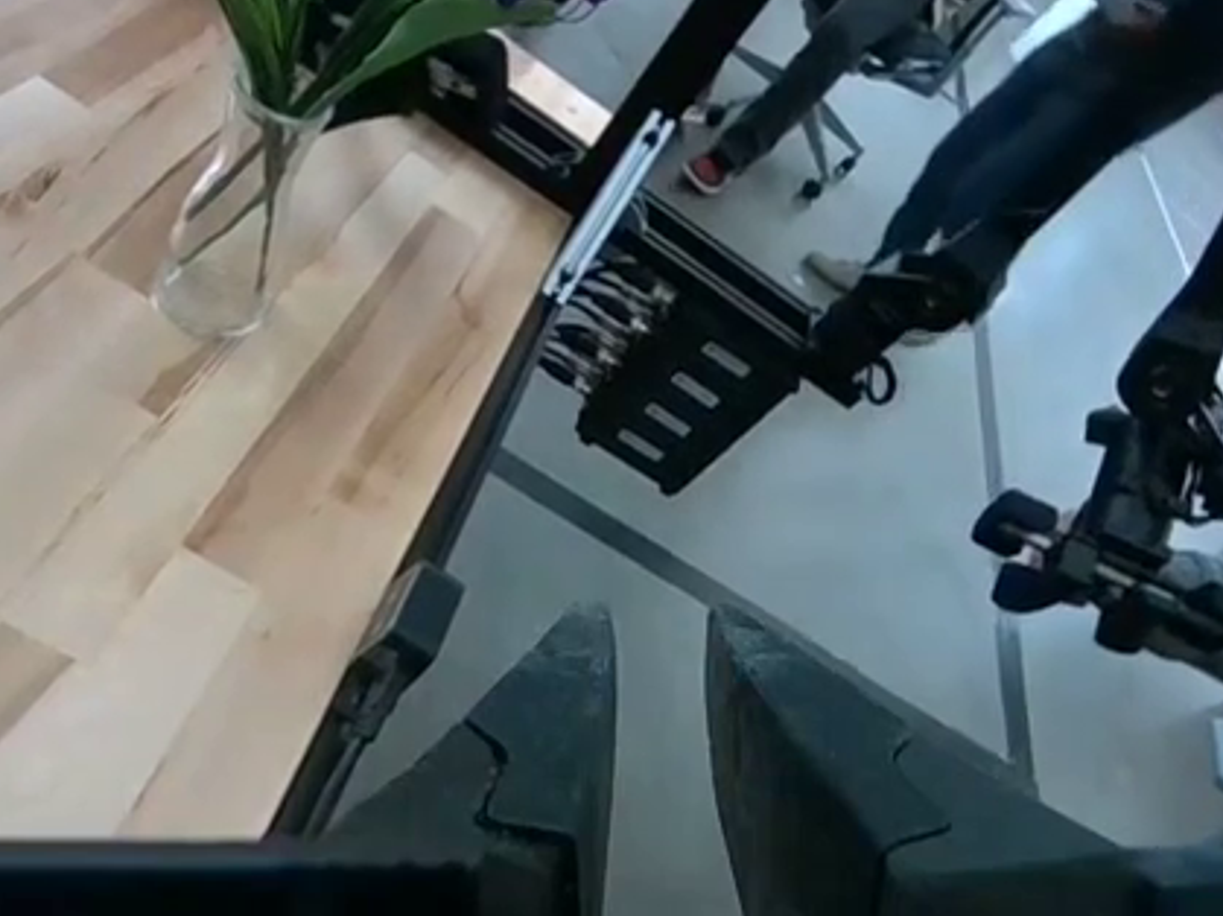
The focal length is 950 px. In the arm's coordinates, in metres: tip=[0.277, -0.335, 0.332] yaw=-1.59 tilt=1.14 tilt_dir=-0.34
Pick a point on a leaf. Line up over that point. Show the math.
Leaf: pixel (445, 18)
Going straight down, the gripper lands: below the image
Offset right in the image ≈ -0.014 m
Offset up in the image ≈ 0.330 m
Image right, in the arm's axes = (cos(yaw), sin(yaw)) = (cos(-1.59), sin(-1.59)) = (-0.019, -1.000)
Image up, in the arm's axes = (-sin(yaw), cos(yaw)) = (1.000, -0.019)
Move = offset right × image right + offset up × image up = -0.014 × (-0.019, -1.000) + 0.330 × (1.000, -0.019) = (0.330, 0.008) m
Target = tip + move = (0.277, -0.335) + (0.330, 0.008) = (0.607, -0.327) m
Distance to move = √(0.330² + 0.008²) = 0.330 m
Lined up to begin with (within 0.02 m)? 0.330 ≥ 0.02, so no
